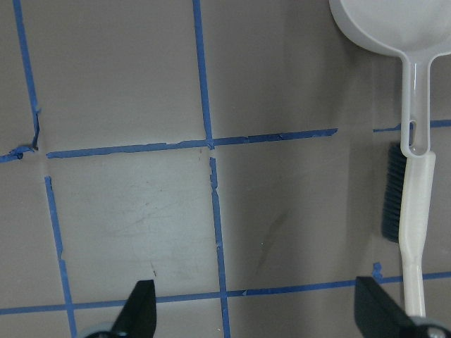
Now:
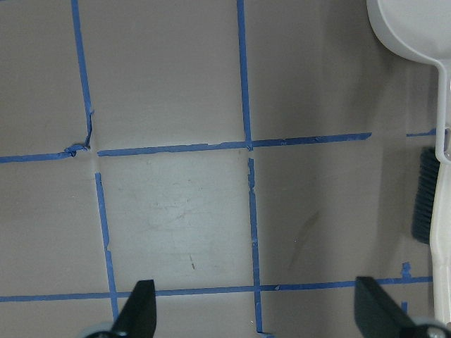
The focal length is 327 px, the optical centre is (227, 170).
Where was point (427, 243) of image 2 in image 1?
[396, 242]
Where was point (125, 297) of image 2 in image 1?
[83, 308]
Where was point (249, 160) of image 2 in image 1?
[211, 159]
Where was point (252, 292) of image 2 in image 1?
[218, 299]
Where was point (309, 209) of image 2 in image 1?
[275, 210]
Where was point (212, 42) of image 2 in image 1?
[167, 34]
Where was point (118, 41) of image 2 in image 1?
[65, 34]
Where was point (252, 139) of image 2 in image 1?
[213, 137]
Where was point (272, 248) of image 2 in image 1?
[238, 252]
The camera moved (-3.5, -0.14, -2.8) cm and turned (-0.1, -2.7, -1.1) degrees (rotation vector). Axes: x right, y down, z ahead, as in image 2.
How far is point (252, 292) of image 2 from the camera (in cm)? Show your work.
Match in image 1: (218, 299)
Lens distortion: small
Without the rotation = (218, 299) rotated by (0.1, 2.7, 1.1) degrees = (231, 298)
Disparity in x = 231 − 252 = -21 px
Pixels from centre = 231 − 227 = 4 px
Depth = (focal length × move right − pixels from centre × move ahead) ÷ disparity = (327 × (-3.5) − 4 × (-2.8)) ÷ (-21) = (-1144.5 − (-11.2)) ÷ (-21) = -1133.3 ÷ (-21) = 54.0 cm
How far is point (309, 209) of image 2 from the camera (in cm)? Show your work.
Match in image 1: (275, 210)
Lens distortion: small
Without the rotation = (275, 210) rotated by (0.1, 2.7, 1.1) degrees = (290, 211)
Disparity in x = 290 − 309 = -19 px
Pixels from centre = 290 − 227 = 63 px
Depth = (focal length × move right − pixels from centre × move ahead) ÷ disparity = (327 × (-3.5) − 63 × (-2.8)) ÷ (-19) = (-1144.5 − (-176.4)) ÷ (-19) = -968.1 ÷ (-19) = 51.0 cm
